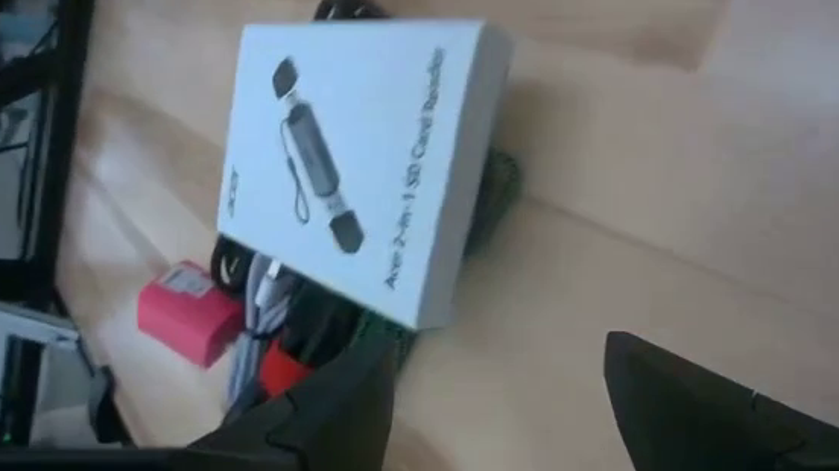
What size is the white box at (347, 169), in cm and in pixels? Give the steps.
True size ~ 8.3 cm
Edge pixels: (320, 283), (382, 22)
Apparent size = sqrt((382 - 320)**2 + (283 - 22)**2) = 268 px
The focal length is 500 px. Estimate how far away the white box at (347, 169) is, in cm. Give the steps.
Depth = focal length * true size / apparent size = 500 * 8.3 / 268 = 15.5 cm
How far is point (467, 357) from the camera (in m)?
0.168
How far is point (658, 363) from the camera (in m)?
0.087
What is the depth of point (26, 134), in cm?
50.4
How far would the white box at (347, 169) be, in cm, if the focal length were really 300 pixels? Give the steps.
Depth = focal length * true size / apparent size = 300 * 8.3 / 268 = 9.3 cm
